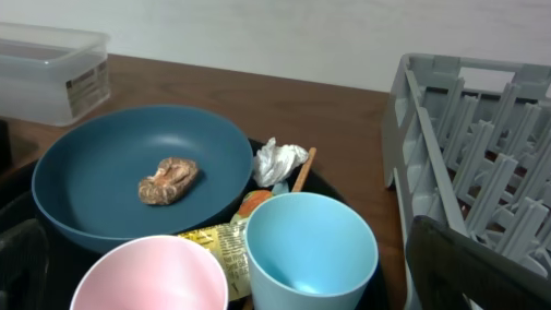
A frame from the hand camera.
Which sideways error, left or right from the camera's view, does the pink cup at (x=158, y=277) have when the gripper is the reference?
left
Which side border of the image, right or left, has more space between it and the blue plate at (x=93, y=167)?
right
